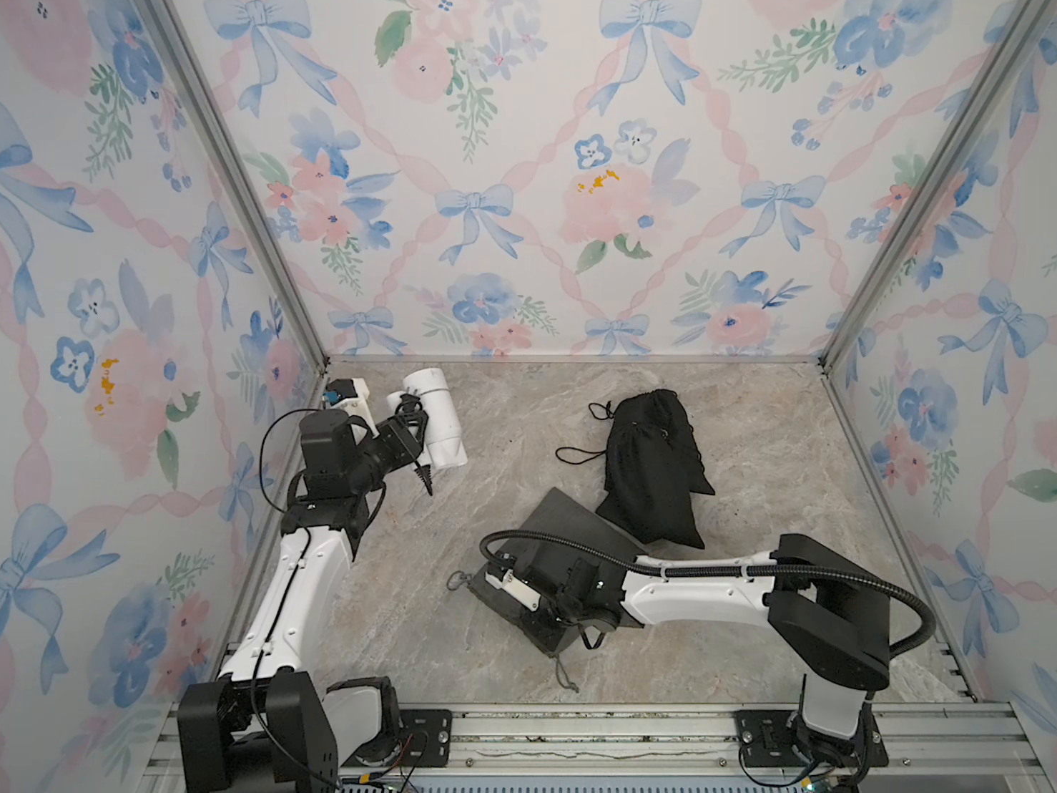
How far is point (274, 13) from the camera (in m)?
0.755
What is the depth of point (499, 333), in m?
1.205
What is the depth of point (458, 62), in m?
0.808
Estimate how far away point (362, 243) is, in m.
1.035
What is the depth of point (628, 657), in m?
0.830
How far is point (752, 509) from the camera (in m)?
0.990
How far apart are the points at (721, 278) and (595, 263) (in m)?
0.265
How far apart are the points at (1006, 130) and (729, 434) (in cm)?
63.6
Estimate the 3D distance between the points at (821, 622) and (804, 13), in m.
0.817
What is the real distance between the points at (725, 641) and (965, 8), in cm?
98.4
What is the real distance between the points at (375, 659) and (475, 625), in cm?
15.9
